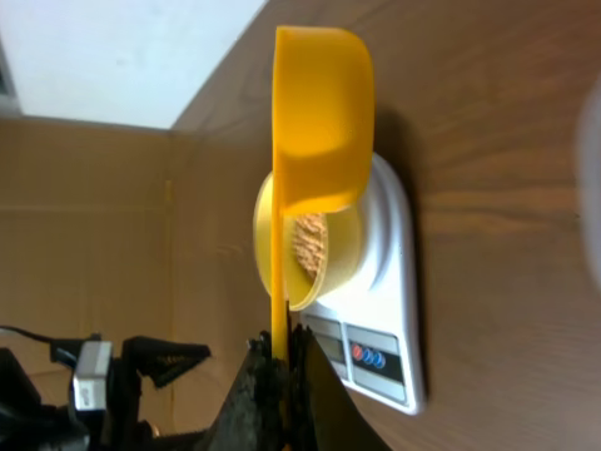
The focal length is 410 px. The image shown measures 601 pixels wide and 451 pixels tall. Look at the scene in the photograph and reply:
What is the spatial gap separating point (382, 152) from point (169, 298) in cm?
84.9

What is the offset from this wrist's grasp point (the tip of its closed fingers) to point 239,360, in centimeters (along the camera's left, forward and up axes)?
(9.1, 55.1, -18.1)

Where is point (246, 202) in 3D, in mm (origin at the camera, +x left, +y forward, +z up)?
(85, 628, 36)

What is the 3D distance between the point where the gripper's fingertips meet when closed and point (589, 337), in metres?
0.212

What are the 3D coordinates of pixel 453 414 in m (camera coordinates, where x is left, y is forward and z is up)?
(-0.111, 0.301, -0.137)

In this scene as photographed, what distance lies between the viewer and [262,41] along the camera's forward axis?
1.897 ft

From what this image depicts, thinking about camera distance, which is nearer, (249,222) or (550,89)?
(550,89)

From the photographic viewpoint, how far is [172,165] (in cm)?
105.6

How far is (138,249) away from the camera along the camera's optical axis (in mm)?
1028

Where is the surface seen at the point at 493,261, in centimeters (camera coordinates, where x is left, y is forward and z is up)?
(-12.7, 27.5, -2.3)

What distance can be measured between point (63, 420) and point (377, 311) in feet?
0.982

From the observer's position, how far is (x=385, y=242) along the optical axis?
0.319 m

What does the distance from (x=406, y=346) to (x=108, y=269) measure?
0.878 m

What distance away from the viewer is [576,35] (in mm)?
233

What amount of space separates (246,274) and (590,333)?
46.6 centimetres

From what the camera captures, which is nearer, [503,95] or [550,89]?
[550,89]

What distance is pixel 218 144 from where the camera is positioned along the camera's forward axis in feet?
2.425

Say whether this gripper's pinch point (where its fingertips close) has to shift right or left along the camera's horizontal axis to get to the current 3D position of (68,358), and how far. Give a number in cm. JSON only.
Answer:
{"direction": "left", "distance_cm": 19.2}

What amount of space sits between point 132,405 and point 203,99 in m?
0.616

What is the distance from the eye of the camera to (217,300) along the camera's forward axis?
74.3 centimetres

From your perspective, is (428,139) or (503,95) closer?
(503,95)

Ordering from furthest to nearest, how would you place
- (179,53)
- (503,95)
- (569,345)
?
(179,53) → (503,95) → (569,345)

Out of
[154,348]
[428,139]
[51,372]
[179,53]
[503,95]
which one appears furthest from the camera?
[51,372]

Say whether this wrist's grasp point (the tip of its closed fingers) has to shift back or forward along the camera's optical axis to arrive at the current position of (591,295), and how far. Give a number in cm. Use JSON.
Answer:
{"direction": "forward", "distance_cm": 13.3}

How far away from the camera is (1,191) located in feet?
2.908

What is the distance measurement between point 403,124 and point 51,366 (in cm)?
95.2

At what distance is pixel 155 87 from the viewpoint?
81.8cm
